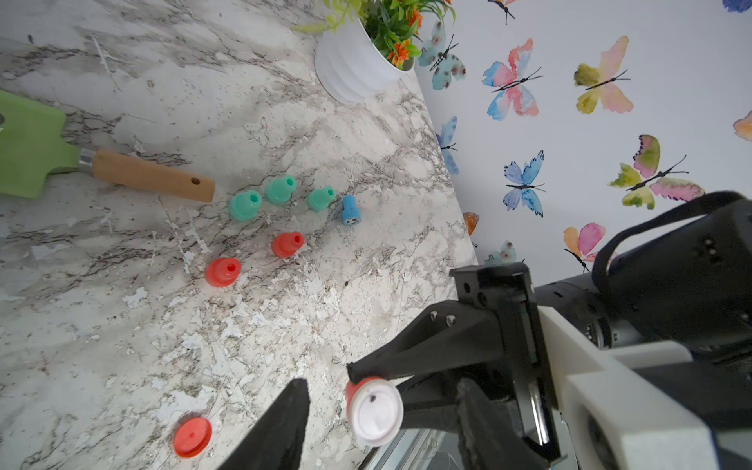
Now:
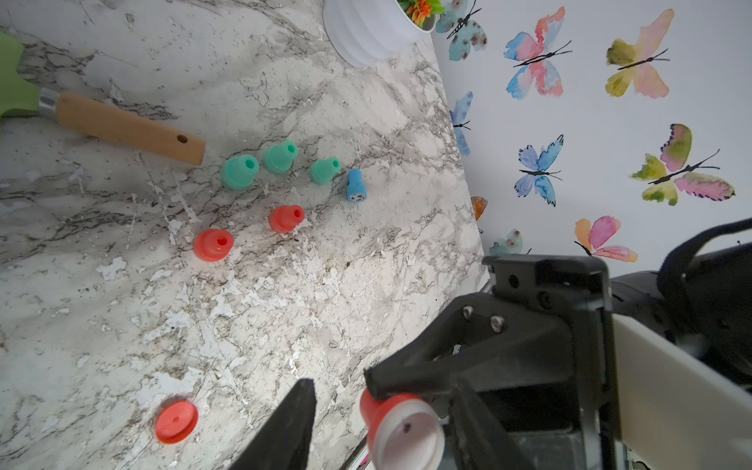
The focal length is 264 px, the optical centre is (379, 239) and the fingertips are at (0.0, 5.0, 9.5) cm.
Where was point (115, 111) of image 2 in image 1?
[139, 162]
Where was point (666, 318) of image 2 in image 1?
[600, 308]
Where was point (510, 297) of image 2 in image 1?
[466, 301]
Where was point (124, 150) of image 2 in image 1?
[146, 194]
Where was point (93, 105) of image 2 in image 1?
[121, 159]
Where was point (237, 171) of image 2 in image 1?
[243, 205]
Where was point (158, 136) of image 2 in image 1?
[174, 180]
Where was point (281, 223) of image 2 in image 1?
[282, 249]
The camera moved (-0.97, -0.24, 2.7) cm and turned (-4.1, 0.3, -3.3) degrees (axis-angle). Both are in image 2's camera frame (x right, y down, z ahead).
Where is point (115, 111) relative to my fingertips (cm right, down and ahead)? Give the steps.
Same point in image 1: (139, 162)
Lens distortion: small
With the camera's turn undone = (139, 162) rotated by (4.1, -0.3, 3.3) degrees = (136, 126)
Shift in x = 136 - 115 = 21 px
Pixels from centre = 136 - 379 = -243 px
Depth = (focal length · move right - pixels from centre · move ahead) / shift = (264 · (-0.97) - (-243) · 2.7) / 21 = (-256.08 - (-656.1)) / 21 = 400.02 / 21 = 19.0 cm
Right of the camera ≈ -19.0 cm
Down from the camera ≈ -8.6 cm
Offset = (right, down, depth) - fingertips = (-19.0, -8.6, 19.0) - (0.0, 5.0, 9.5) = (-19.0, -13.6, 9.5) cm
Between the fingers? no
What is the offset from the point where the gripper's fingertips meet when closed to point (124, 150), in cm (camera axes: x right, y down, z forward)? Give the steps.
Same point in image 1: (146, 194)
Lens distortion: small
With the camera's turn undone = (146, 194) rotated by (4.1, -0.3, 3.3) degrees = (143, 160)
Shift in x = 143 - 124 = 19 px
Pixels from centre = 143 - 379 = -236 px
Depth = (focal length · move right - pixels from centre · move ahead) / shift = (264 · (-0.97) - (-236) · 2.7) / 19 = (-256.08 - (-637.2)) / 19 = 381.12 / 19 = 20.1 cm
Right of the camera ≈ -19.5 cm
Down from the camera ≈ -6.3 cm
Offset = (right, down, depth) - fingertips = (-19.5, -6.3, 20.1) - (0.0, 5.0, 9.5) = (-19.5, -11.3, 10.6) cm
Between the fingers? no
